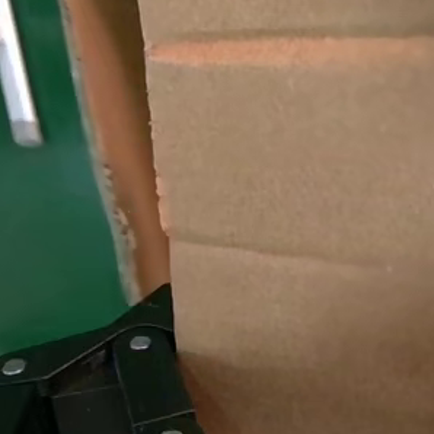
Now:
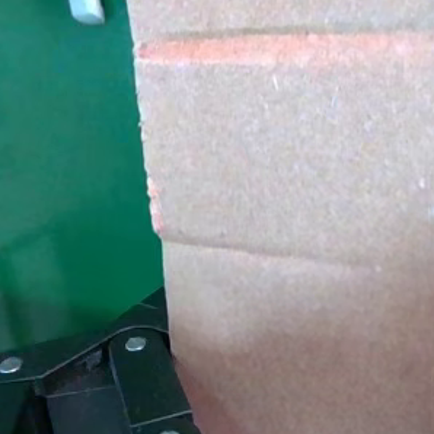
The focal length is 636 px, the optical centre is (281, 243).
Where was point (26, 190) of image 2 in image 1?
out of view
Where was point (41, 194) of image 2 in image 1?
out of view
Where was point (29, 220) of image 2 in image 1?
out of view
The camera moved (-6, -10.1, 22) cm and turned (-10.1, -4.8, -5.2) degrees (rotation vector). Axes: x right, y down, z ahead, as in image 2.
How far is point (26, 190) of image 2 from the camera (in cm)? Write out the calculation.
Match in image 1: out of view, so can't triangulate
Depth ≈ 155.5 cm
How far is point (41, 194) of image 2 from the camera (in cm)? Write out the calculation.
Match in image 1: out of view, so can't triangulate
Depth ≈ 153.9 cm
